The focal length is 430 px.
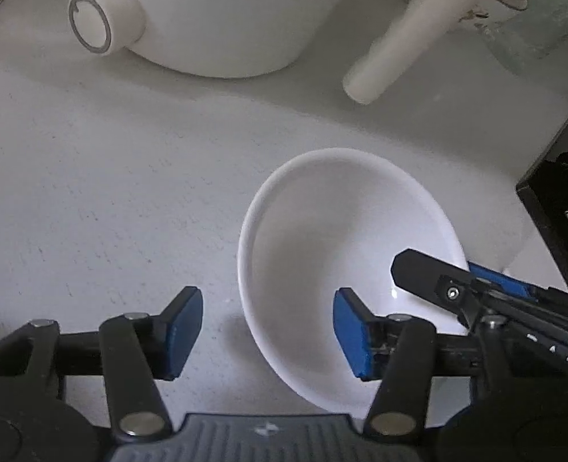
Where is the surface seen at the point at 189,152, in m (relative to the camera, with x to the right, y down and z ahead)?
(-0.048, -0.040, 0.215)

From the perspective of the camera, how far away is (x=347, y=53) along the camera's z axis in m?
0.29

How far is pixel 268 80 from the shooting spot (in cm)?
25.2

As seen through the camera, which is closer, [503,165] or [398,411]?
[398,411]

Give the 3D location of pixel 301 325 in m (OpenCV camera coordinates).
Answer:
(0.008, 0.043, 0.196)

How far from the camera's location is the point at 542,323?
0.394ft

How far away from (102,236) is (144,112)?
0.07 metres

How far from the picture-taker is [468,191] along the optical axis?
0.30 meters

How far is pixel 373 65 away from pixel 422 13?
0.05 meters

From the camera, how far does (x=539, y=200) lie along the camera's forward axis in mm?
317

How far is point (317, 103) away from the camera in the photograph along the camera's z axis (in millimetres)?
262

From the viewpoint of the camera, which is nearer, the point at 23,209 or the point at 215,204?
the point at 23,209

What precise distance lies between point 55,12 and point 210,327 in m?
0.20

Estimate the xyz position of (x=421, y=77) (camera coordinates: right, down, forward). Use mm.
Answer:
(112, -122, 320)

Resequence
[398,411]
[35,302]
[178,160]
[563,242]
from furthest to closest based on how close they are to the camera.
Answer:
[563,242] → [178,160] → [35,302] → [398,411]

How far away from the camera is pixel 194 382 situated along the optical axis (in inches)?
6.99

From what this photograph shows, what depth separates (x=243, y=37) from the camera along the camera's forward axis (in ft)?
0.67

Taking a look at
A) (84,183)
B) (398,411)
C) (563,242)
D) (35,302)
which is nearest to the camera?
(398,411)

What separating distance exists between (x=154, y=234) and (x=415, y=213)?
0.411 ft

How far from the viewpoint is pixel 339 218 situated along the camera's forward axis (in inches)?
8.15

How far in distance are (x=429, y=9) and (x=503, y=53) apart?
0.949ft

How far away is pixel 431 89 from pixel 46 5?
289mm

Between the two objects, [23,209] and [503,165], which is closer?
[23,209]
